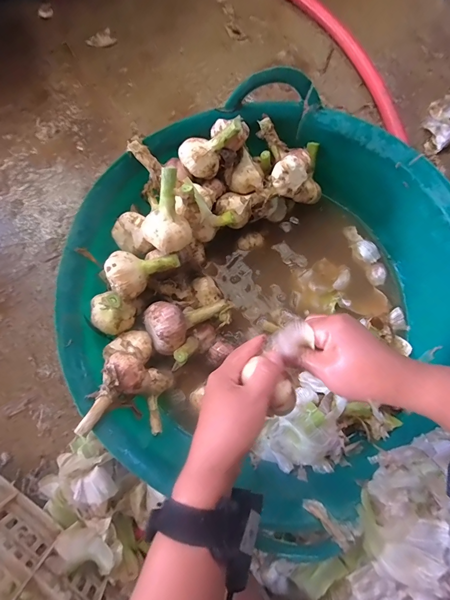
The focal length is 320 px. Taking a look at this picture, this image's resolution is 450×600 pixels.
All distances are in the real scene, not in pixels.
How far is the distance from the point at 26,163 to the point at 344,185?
0.605 metres

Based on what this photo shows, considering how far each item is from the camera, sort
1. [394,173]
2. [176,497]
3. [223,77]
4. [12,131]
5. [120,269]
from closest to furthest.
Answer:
[176,497] → [120,269] → [394,173] → [12,131] → [223,77]

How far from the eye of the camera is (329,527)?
0.324 metres

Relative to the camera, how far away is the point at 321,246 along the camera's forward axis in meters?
0.547

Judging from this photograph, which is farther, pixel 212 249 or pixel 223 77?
pixel 223 77

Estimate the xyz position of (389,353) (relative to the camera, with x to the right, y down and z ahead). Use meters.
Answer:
(0.140, 0.046, 0.275)

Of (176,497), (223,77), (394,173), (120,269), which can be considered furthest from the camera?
(223,77)

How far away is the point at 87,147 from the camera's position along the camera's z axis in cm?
66.1

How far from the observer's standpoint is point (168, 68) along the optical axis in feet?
2.372

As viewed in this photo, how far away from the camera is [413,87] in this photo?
0.728 metres

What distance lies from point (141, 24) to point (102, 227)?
0.653 metres

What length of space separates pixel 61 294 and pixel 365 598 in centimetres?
43.4

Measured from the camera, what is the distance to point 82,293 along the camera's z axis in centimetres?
41.2

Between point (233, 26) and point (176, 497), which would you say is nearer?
point (176, 497)

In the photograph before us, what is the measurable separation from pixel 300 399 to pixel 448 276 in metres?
0.277

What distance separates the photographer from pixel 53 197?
613mm

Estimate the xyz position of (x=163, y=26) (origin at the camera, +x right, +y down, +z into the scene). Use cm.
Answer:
(-14.9, -65.8, 77.8)

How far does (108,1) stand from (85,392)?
37.41 inches

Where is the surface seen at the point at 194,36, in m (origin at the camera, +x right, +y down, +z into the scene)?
(-0.074, -0.633, 0.777)

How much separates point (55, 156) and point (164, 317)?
18.72 inches

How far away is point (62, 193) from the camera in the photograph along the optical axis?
0.617 metres

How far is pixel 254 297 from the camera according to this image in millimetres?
502

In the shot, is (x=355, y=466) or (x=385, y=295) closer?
(x=355, y=466)
